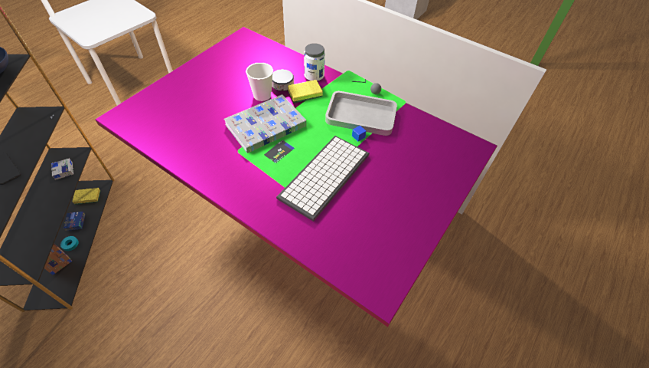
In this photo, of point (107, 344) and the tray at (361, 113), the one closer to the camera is the tray at (361, 113).
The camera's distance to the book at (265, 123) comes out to 4.1 ft.
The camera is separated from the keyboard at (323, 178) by 3.7 ft.
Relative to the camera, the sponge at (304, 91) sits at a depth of 4.4 ft.
